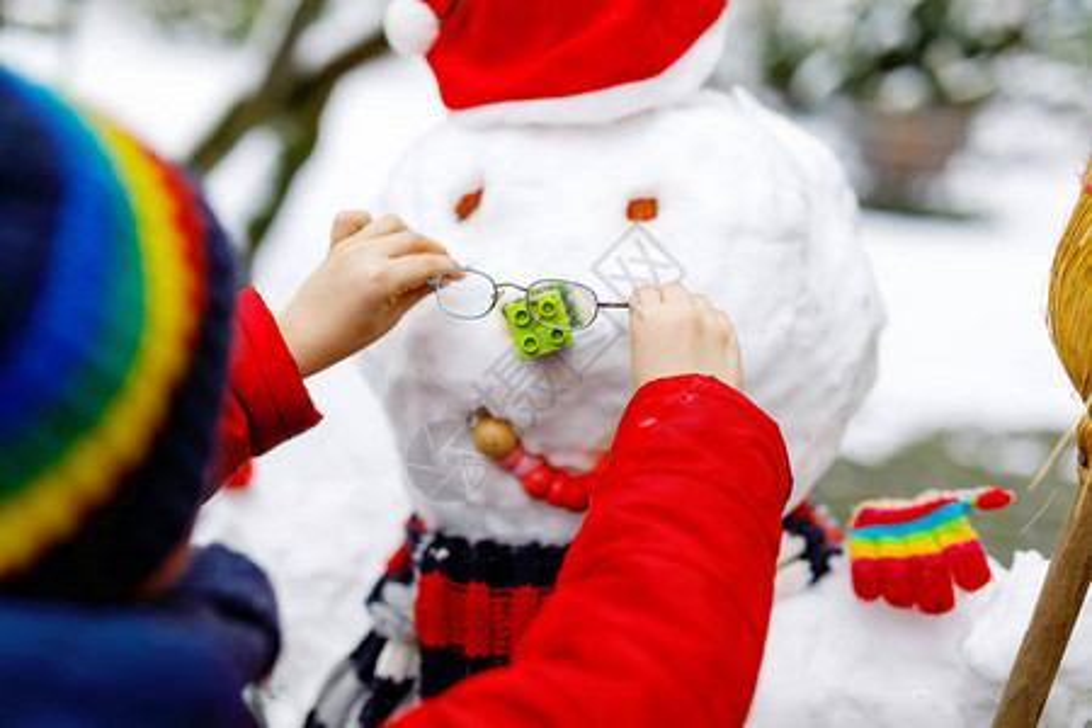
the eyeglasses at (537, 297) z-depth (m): 0.859
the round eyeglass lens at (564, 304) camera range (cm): 86.0
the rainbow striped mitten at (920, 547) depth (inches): 35.1
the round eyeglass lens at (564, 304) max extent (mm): 39
